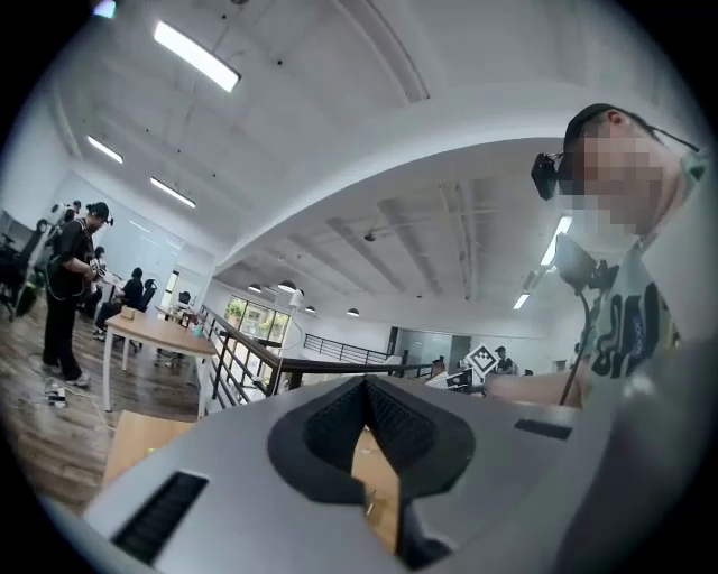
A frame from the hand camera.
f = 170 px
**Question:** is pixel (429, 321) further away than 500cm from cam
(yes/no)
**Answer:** yes

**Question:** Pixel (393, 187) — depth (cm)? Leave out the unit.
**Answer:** 97.3

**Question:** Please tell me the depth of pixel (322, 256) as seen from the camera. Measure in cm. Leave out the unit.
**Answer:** 536.6

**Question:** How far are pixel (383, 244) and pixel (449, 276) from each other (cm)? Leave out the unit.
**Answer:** 231.8

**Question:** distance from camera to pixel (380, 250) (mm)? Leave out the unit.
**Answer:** 4685

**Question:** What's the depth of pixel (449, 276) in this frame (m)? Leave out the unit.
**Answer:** 4.861

